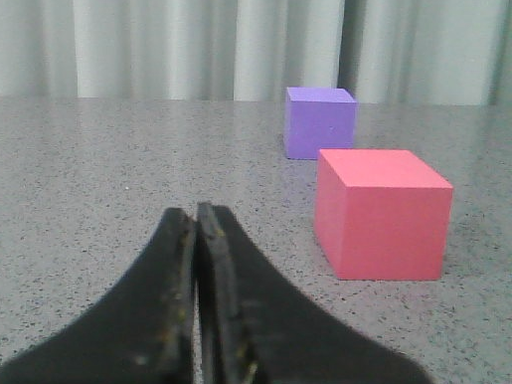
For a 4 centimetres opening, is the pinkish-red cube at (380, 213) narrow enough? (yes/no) no
